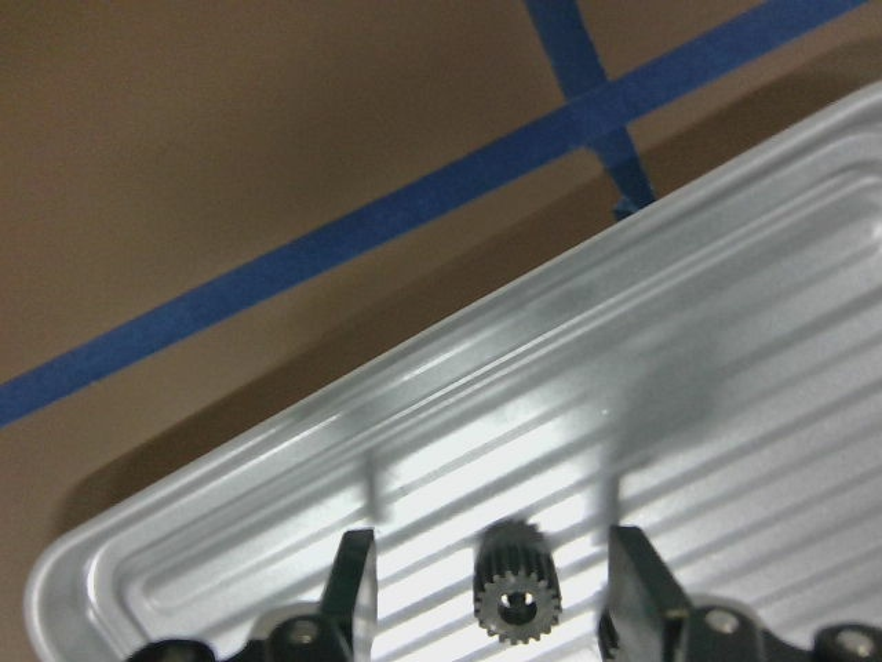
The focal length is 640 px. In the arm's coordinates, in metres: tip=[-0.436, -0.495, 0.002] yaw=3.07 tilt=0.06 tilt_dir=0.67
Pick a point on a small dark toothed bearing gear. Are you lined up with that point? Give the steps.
Small dark toothed bearing gear: at (516, 578)
Spot straight below the gripper: (490, 561)
Offset right in the image ≈ 0.005 m
Offset up in the image ≈ 0.000 m
Image right, in the arm's axes = (cos(yaw), sin(yaw)) = (cos(3.07), sin(3.07)) = (-0.997, 0.072)
Image up, in the arm's axes = (-sin(yaw), cos(yaw)) = (-0.072, -0.997)
Move = offset right × image right + offset up × image up = 0.005 × (-0.997, 0.072) + 0.000 × (-0.072, -0.997) = (-0.005, 0.000) m
Goal = tip + move = (-0.436, -0.495) + (-0.005, 0.000) = (-0.441, -0.495) m
Distance to move = √((-0.005)² + 0.000²) = 0.005 m
Lined up (within 0.02 m)? 0.005 < 0.02, so yes
